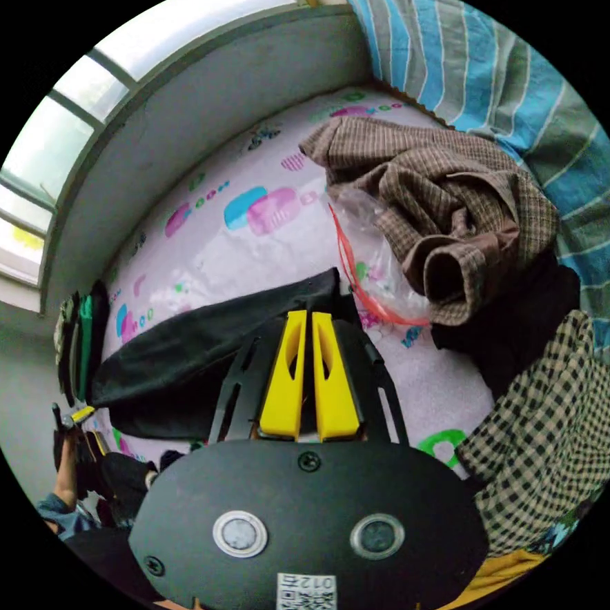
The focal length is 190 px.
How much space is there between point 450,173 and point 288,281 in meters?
0.304

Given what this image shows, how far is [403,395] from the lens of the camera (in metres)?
0.242

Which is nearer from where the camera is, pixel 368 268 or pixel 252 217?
pixel 368 268

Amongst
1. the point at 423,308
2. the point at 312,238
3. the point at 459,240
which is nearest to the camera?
the point at 459,240

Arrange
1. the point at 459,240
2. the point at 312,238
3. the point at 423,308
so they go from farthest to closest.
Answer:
the point at 312,238 > the point at 423,308 > the point at 459,240

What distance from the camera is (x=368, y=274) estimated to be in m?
0.297

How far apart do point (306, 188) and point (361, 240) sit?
0.195 meters

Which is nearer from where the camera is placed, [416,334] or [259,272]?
[416,334]

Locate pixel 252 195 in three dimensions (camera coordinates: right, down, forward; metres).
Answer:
(-0.134, -0.279, 0.439)

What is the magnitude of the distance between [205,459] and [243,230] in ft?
1.470

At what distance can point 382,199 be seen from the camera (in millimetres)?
242

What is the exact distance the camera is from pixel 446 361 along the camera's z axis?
23.3 cm

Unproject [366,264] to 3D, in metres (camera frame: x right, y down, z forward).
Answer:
(0.101, -0.066, 0.301)

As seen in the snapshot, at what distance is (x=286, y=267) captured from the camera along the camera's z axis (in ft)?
1.164

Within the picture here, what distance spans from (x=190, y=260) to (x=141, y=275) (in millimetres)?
314

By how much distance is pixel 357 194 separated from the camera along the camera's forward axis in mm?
258

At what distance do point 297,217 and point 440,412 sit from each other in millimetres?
433

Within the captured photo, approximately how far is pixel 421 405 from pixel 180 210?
850 millimetres

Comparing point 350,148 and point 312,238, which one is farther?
point 312,238

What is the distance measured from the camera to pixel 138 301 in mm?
532

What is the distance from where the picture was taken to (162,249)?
0.538 m

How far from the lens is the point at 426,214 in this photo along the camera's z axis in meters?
0.212

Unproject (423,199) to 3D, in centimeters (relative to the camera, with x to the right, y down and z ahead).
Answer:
(15.8, -14.3, 20.9)
